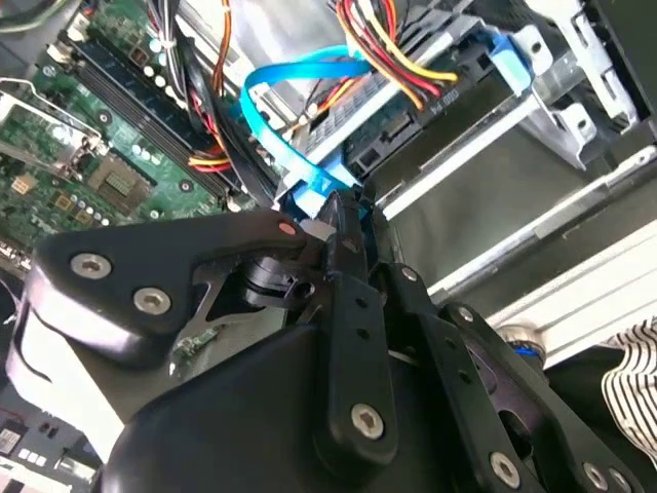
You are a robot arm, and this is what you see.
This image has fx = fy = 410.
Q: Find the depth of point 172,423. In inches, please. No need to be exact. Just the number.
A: 2
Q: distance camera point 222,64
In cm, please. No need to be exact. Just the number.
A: 25
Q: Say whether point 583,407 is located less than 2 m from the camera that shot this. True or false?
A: true
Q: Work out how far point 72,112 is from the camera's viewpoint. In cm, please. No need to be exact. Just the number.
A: 30
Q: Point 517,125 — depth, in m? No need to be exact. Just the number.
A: 0.26
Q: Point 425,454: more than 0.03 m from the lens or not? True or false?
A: true
